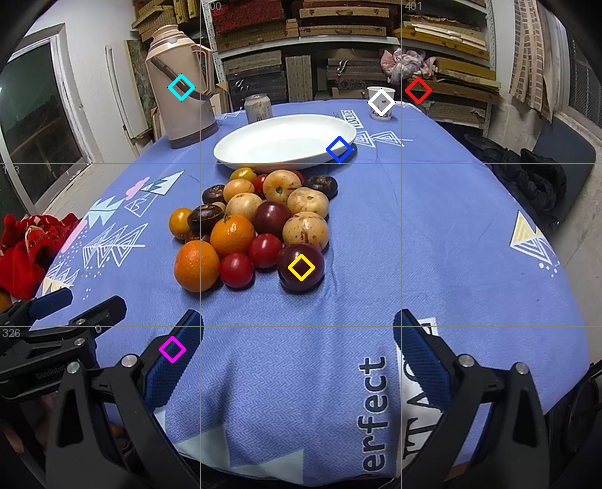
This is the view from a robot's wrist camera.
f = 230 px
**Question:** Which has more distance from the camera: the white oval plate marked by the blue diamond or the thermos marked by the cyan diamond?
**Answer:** the thermos

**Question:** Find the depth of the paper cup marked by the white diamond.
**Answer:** about 464mm

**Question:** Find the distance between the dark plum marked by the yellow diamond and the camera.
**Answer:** about 178mm

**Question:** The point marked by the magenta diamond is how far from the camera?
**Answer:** about 77mm

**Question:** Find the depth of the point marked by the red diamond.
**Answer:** about 1007mm

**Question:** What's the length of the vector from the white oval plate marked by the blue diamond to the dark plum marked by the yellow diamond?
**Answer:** about 212mm

